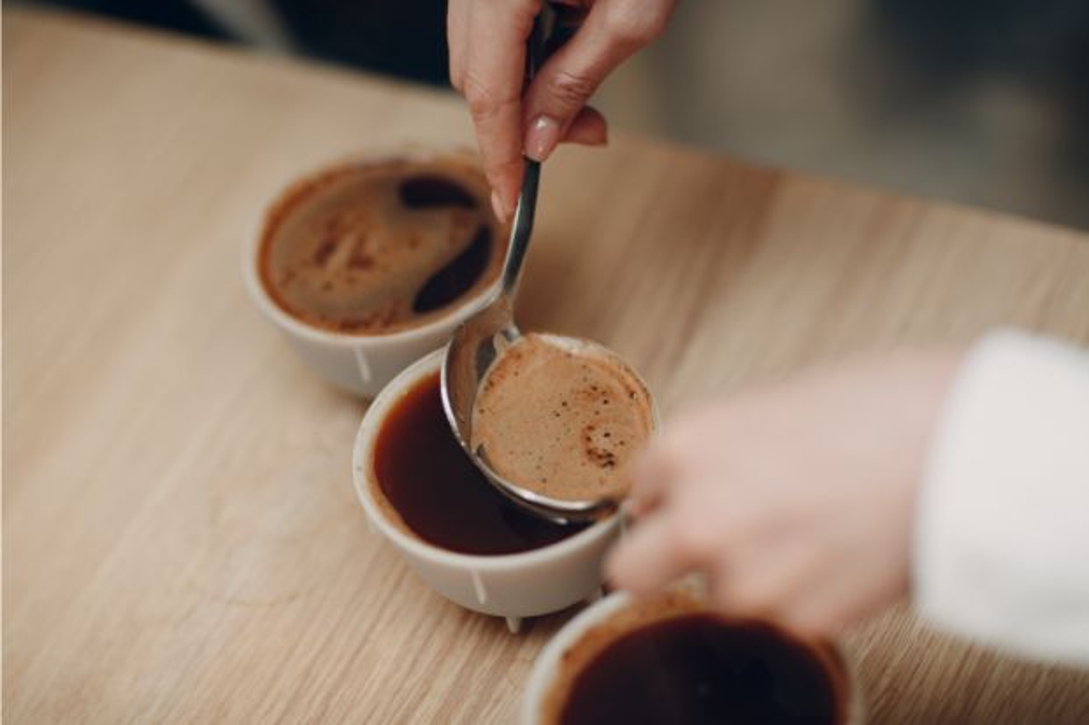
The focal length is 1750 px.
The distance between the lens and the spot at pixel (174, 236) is 67.2 centimeters.
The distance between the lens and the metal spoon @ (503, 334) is 55.7 centimeters.
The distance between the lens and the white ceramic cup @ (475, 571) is 48.8 centimeters.
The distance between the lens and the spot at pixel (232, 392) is 61.1 centimeters.
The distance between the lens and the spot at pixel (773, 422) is 41.0 centimeters.
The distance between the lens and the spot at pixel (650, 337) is 60.2 centimeters.
